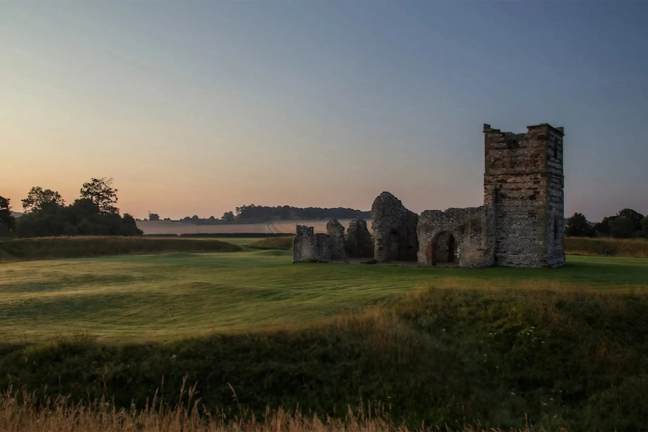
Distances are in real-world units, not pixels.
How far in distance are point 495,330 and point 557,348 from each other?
1.64 metres

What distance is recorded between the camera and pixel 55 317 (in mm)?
16266

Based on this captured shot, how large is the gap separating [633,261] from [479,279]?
1410 cm

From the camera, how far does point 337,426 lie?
387 inches

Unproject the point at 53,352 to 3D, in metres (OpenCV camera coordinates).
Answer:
(-6.60, 3.34, 12.73)

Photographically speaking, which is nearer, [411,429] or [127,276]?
[411,429]

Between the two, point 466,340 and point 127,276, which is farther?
point 127,276

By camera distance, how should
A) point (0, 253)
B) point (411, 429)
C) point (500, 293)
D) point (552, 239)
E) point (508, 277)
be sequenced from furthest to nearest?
point (0, 253) → point (552, 239) → point (508, 277) → point (500, 293) → point (411, 429)

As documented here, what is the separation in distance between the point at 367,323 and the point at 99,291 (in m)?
11.7

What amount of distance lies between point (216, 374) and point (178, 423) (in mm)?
3371

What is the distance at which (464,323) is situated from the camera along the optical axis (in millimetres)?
15422

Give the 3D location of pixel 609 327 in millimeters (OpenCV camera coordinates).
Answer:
(8412, 3282, 15383)

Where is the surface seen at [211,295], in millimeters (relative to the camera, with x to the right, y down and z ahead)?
(-4229, 2982, 19641)

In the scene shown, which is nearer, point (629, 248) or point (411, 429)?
point (411, 429)

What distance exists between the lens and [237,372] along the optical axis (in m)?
12.6

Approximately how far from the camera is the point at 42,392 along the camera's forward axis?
11703 millimetres

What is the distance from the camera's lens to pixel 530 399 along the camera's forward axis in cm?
1245

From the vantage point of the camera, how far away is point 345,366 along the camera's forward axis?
1293cm

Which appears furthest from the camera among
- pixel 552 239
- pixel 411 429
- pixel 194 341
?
pixel 552 239

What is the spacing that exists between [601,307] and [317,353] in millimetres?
9333

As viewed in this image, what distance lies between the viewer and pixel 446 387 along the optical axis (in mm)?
12312

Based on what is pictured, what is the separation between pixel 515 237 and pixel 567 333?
1330 centimetres

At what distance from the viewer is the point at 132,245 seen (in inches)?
1932
